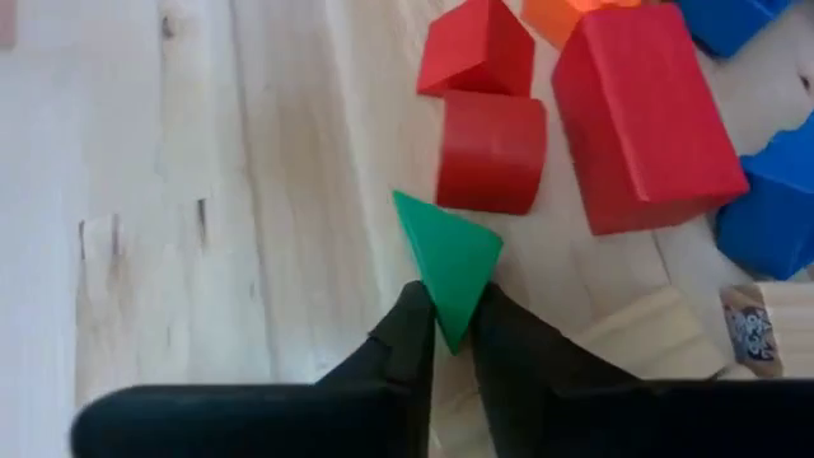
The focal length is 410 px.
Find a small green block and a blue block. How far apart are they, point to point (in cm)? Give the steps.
Small green block: pixel (448, 260), depth: about 9.4 cm
Blue block: pixel (770, 219), depth: about 10.8 cm
Gap in the image plane: about 8.7 cm
Depth gap = 10.8 - 9.4 = 1.4 cm
Total distance = sqrt(gap in the image plane^2 + depth gap^2) = sqrt(8.7^2 + 1.4^2) = 8.8 cm
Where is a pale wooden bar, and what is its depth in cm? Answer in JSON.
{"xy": [649, 333], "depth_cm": 10.5}
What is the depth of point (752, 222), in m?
0.113
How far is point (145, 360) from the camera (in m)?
0.114
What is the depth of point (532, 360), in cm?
6.6
